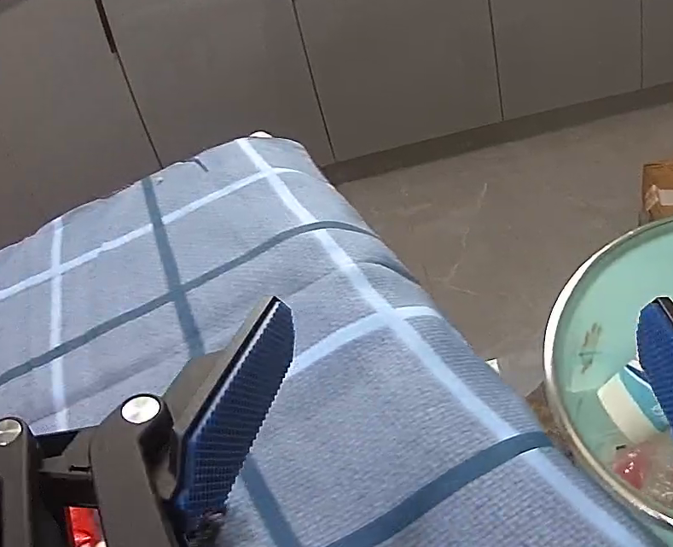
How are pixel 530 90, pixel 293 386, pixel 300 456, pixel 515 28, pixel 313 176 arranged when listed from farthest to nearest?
pixel 530 90
pixel 515 28
pixel 313 176
pixel 293 386
pixel 300 456

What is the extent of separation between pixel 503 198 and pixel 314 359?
95.7 cm

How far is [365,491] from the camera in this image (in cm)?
21.4

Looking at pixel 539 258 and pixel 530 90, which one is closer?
pixel 539 258

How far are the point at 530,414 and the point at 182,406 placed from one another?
187 millimetres

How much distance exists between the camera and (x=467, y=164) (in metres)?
1.253

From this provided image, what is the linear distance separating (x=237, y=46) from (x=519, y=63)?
655mm

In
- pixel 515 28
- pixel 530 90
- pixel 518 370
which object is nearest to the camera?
pixel 518 370

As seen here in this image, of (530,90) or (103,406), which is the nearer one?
(103,406)

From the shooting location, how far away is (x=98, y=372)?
31.3 cm

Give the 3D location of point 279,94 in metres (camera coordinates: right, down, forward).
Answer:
(-0.139, -0.394, 1.139)

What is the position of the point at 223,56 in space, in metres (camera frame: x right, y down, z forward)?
(-0.265, -0.456, 1.073)

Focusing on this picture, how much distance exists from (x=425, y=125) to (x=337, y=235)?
36.96 inches

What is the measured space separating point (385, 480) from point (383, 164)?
3.728 feet

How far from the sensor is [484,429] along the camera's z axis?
8.48 inches

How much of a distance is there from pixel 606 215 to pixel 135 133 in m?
1.095

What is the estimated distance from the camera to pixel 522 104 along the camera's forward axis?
3.870ft

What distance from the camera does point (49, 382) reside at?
31.5 cm

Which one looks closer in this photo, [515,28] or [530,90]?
[515,28]

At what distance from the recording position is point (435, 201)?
3.887ft

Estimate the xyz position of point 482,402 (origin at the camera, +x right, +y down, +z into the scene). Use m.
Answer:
(0.063, 0.060, 0.230)

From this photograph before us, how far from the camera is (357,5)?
3.321 feet

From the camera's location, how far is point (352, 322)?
0.287 metres
